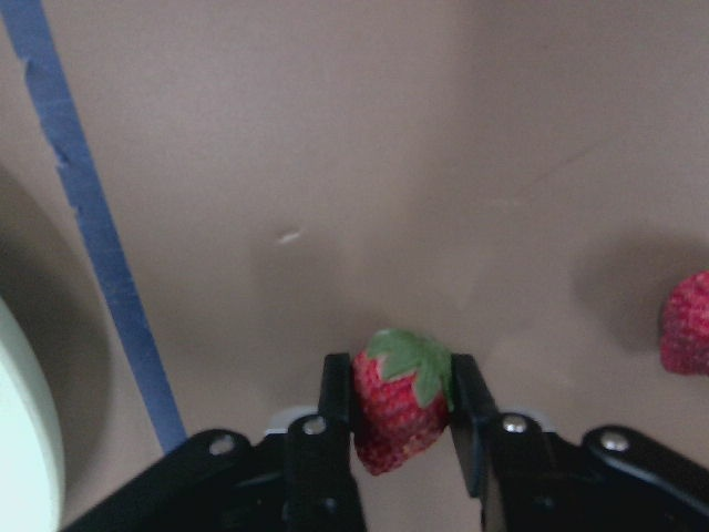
closest to cam between the point at (86, 351) and the point at (577, 115)?
=> the point at (577, 115)
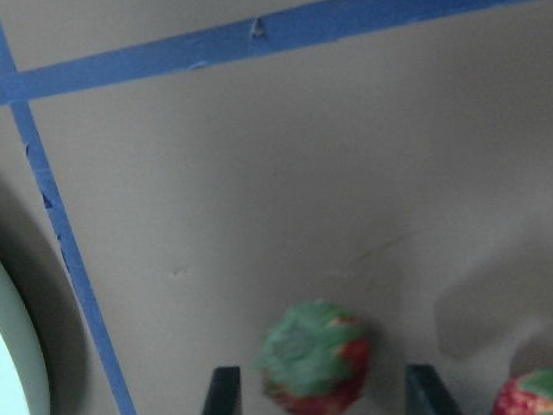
closest to cam between the point at (540, 389) and the point at (314, 191)?
=> the point at (540, 389)
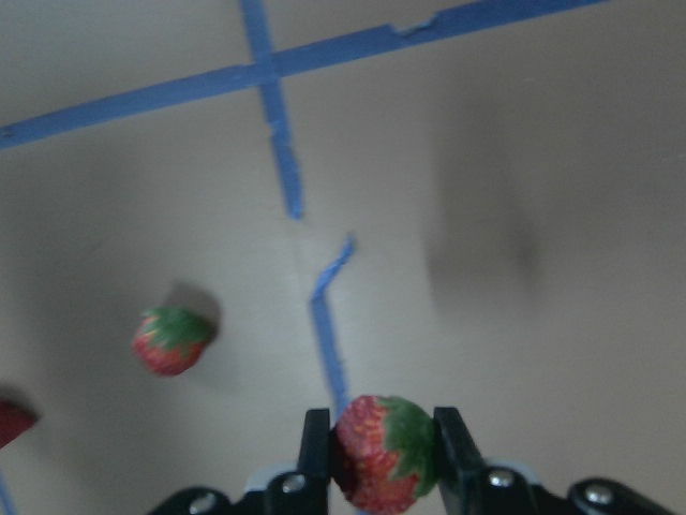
closest to cam between the point at (113, 93) and the point at (333, 461)?
=> the point at (333, 461)
